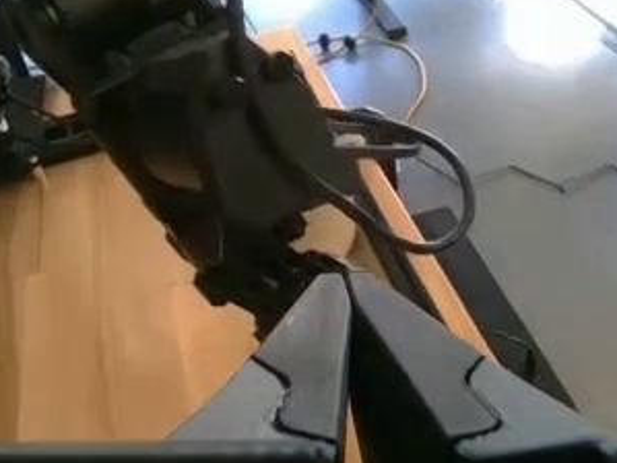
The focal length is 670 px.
depth reading for the point at (230, 282):
14 in
the point at (230, 282)–the point at (504, 67) distance:
87 in
3D dist the point at (296, 112) to the point at (578, 184):
70 in
